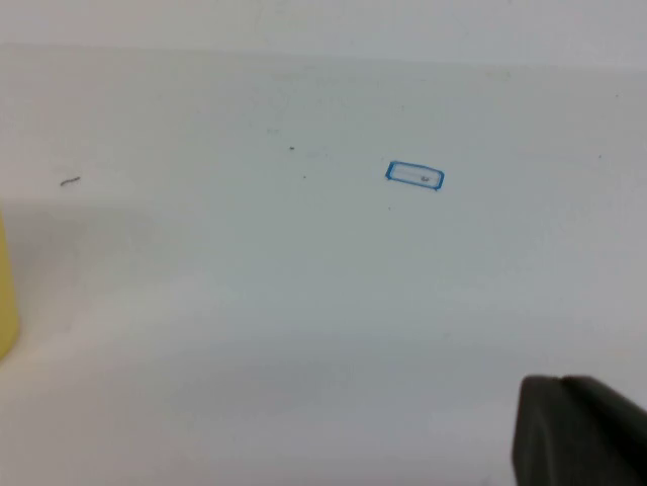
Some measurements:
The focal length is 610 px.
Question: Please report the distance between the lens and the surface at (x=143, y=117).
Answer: 43 cm from the camera.

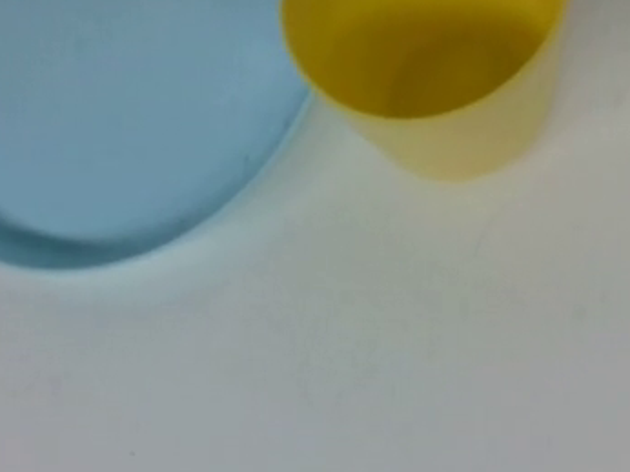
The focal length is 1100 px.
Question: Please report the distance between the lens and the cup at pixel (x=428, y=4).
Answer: 37 cm from the camera.

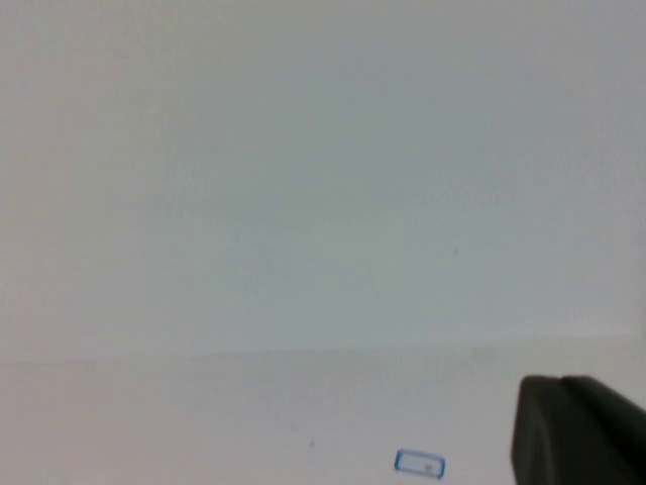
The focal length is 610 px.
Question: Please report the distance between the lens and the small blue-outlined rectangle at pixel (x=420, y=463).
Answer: 48 cm from the camera.

